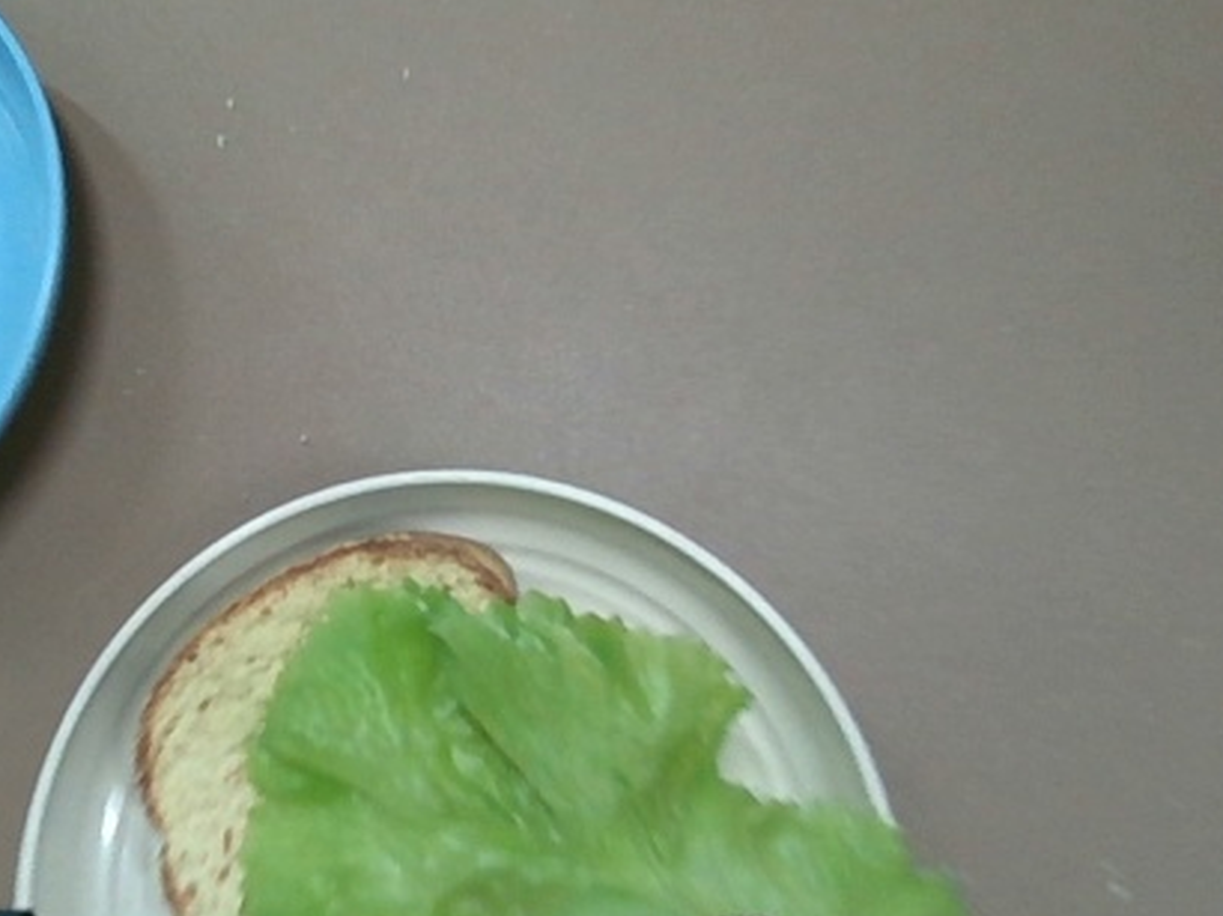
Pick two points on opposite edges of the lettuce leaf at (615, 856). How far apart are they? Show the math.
True span ≈ 14.2 cm
Opposite edges: (246, 892), (893, 829)
Span in the image = √((893 - 246)² + (892 - 829)²) = 650 px
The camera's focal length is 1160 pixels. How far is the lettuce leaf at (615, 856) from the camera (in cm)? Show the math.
Depth = focal length · true span / span in the image = 1160 · 14.2 / 650 = 25.3 cm
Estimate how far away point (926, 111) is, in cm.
30.1
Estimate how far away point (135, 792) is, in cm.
27.4
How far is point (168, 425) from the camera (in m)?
0.315
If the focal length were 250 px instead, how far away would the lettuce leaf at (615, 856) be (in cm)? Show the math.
Depth = focal length · true span / span in the image = 250 · 14.2 / 650 = 5.5 cm
